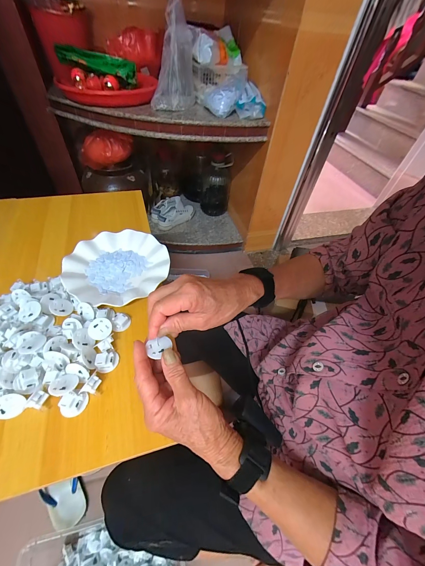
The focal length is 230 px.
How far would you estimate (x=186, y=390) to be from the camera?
250 millimetres

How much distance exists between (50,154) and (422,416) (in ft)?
4.598

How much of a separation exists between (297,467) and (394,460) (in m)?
0.160

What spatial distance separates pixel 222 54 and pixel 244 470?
1.139m

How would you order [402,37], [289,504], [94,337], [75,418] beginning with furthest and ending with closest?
1. [402,37]
2. [94,337]
3. [75,418]
4. [289,504]

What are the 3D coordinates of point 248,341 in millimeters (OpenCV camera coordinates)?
(74, 127, 493)

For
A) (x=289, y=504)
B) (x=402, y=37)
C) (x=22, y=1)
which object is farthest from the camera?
(x=402, y=37)

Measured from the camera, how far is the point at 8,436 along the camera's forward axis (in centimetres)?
26.6

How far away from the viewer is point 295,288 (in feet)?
1.173

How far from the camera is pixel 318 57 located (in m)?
0.692

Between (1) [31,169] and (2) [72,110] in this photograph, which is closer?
(2) [72,110]

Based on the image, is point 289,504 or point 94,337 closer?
point 289,504

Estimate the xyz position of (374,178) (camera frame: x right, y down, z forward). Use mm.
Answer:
(1165, -744, 1729)

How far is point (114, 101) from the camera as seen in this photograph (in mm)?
792

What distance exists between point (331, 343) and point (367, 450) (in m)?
0.110

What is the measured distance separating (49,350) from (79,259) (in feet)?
0.608

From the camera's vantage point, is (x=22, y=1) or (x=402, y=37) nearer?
(x=22, y=1)

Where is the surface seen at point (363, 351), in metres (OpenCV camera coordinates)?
(0.179, 0.082, 0.278)

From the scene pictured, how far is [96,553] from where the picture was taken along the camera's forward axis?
497 mm

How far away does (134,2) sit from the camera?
38.50 inches

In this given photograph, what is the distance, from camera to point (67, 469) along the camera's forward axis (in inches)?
9.81

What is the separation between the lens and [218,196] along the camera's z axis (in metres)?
1.289

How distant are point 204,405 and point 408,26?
8.947 feet
